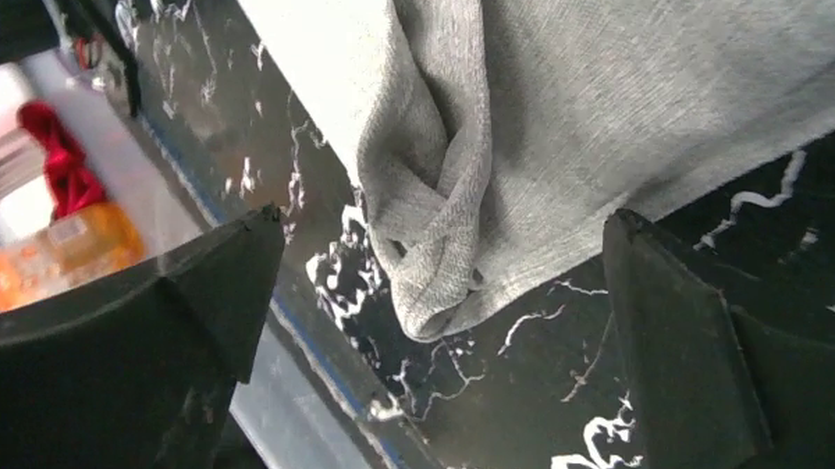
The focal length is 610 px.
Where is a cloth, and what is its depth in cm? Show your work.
Pixel: (77, 191)
Edges: (37, 100), (80, 209)
Apparent size = √((80 − 37)² + (209 − 100)²) = 117 px
Physical size ≈ 14.5 cm
Distance = focal length × physical size ÷ apparent size = 610 × 14.5 ÷ 117 = 75.6 cm
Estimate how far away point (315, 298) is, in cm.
35.6
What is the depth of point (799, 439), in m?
0.064
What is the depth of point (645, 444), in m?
0.120
